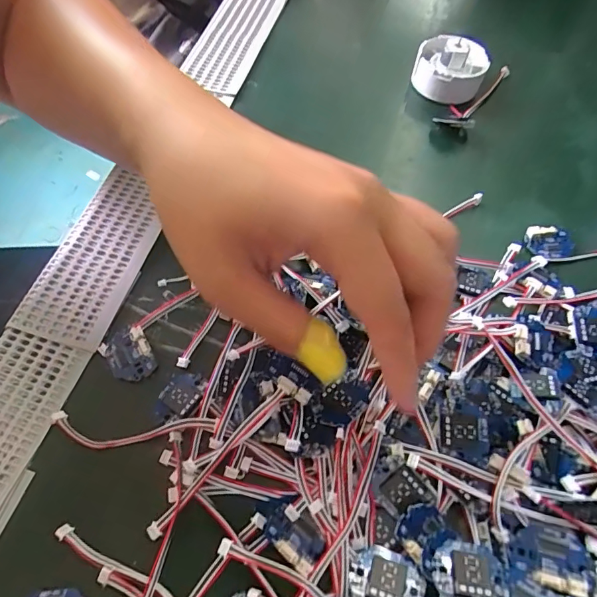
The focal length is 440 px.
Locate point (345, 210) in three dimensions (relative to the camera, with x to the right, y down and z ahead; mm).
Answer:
(15, -28, 141)

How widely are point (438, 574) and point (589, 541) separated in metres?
0.063

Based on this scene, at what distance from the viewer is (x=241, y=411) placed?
8.60 inches

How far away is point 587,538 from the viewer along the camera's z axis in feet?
0.595

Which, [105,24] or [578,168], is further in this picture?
[578,168]

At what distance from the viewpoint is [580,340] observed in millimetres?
244

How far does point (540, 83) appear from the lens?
0.369 metres

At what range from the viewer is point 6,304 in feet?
0.977

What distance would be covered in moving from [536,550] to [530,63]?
0.375 m

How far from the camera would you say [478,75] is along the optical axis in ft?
1.141

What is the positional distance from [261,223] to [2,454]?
17.7 centimetres

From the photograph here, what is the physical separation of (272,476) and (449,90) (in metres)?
0.310

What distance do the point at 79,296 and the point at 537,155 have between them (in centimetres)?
32.8

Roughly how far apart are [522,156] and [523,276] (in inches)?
4.55

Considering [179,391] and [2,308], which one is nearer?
[179,391]

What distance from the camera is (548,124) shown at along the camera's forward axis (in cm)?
33.9

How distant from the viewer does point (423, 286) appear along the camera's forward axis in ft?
0.519

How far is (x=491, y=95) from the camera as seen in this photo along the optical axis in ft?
1.232

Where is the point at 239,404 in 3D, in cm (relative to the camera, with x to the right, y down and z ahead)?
(-2.9, 5.3, 22.0)

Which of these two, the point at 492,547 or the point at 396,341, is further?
the point at 492,547

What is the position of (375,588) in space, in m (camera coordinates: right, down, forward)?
(0.031, 0.115, 0.176)

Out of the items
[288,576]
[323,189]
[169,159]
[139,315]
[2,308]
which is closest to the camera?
[323,189]

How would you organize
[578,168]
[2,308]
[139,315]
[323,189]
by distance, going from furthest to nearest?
1. [578,168]
2. [2,308]
3. [139,315]
4. [323,189]
